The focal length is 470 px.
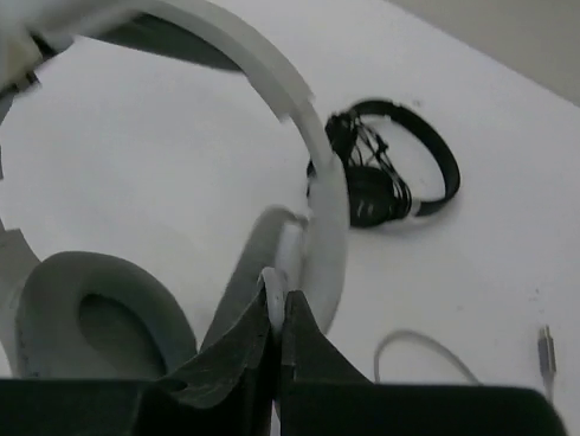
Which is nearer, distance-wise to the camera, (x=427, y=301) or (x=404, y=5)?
(x=427, y=301)

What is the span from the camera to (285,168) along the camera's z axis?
52.5cm

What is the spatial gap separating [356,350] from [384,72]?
36.7 centimetres

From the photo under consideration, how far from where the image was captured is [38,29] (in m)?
0.122

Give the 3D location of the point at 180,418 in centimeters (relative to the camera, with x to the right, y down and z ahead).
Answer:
(-1.0, 1.8, 4.1)

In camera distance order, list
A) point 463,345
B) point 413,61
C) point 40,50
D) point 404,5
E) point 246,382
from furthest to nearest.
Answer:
point 404,5 → point 413,61 → point 463,345 → point 40,50 → point 246,382

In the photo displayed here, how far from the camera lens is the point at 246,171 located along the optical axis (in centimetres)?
52.0

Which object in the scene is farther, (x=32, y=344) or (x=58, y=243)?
(x=58, y=243)

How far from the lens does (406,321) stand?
44.7 cm

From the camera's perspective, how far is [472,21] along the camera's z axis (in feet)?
2.051

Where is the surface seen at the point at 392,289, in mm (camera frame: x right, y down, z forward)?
(103, 72, 462)

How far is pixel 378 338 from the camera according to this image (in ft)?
1.432

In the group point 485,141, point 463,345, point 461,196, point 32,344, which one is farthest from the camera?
point 485,141

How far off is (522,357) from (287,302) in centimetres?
39.9

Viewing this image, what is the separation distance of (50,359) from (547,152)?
57.6 cm

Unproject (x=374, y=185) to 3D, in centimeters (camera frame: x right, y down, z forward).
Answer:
(8.2, -3.1, 45.2)

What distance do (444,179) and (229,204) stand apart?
246 mm

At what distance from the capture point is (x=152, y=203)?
0.492 metres

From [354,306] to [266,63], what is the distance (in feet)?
1.022

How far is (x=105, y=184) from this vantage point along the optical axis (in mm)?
499

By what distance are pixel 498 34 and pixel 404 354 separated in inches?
17.53

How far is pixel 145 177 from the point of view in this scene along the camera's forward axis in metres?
0.507

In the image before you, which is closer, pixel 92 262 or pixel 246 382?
pixel 246 382
